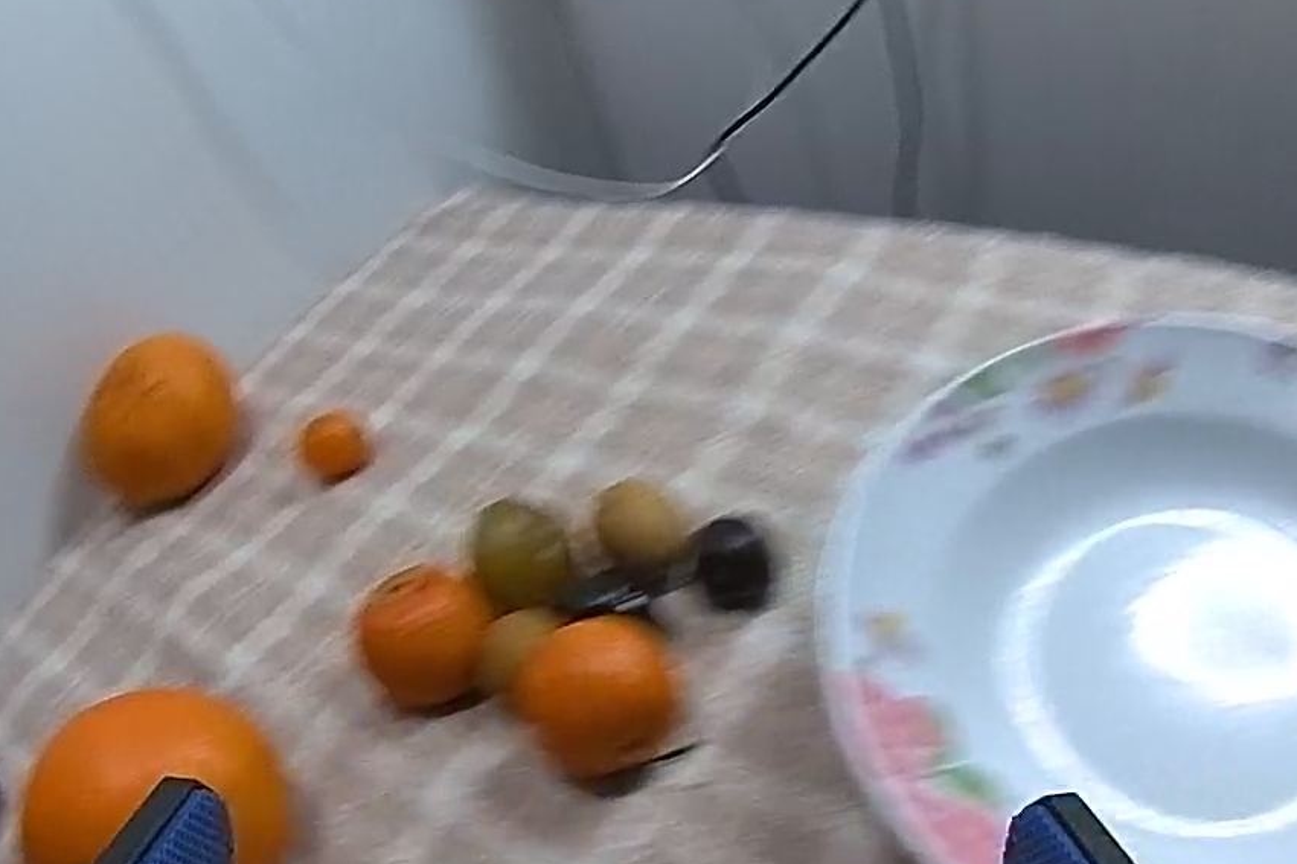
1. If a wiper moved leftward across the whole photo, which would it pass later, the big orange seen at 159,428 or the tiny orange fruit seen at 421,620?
the big orange
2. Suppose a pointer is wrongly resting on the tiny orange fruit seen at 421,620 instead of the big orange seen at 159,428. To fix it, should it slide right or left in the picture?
left
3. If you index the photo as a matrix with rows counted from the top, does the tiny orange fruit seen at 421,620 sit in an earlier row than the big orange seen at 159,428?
no
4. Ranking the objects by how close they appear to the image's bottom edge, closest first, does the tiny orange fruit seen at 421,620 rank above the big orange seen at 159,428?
yes
